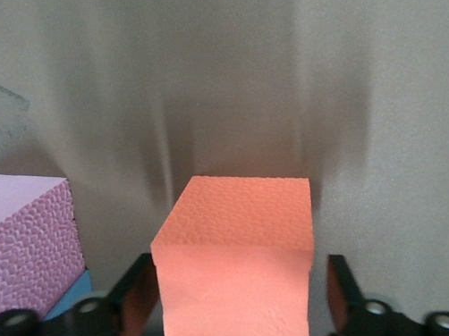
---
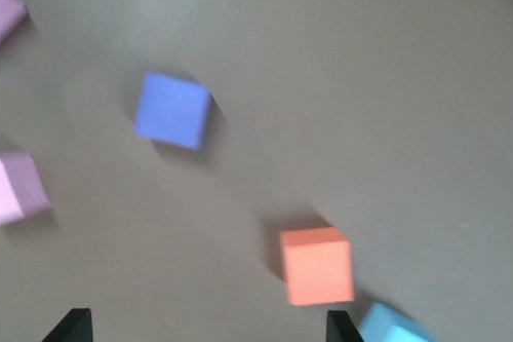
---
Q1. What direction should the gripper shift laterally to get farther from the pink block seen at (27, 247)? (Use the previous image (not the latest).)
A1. right

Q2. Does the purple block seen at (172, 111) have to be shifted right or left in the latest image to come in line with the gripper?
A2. right

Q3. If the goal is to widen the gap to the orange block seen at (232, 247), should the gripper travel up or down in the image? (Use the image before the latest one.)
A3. down

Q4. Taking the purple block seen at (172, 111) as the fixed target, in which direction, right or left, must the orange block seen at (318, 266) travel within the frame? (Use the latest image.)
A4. left

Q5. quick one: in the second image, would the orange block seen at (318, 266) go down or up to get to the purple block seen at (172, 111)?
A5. up

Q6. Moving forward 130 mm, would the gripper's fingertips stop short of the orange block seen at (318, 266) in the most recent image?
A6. Yep

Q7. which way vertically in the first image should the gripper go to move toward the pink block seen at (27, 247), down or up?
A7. up

